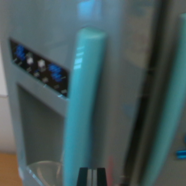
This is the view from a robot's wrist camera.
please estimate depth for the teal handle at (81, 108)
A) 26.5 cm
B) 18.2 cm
B)
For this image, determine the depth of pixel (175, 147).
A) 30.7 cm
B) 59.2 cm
A)
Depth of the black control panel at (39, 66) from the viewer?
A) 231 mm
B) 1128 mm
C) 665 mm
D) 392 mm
A)
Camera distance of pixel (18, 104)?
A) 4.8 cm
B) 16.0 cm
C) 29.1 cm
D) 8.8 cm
C)
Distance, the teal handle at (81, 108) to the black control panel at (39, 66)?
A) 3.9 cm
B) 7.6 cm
B)
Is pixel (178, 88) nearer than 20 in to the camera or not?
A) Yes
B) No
A)
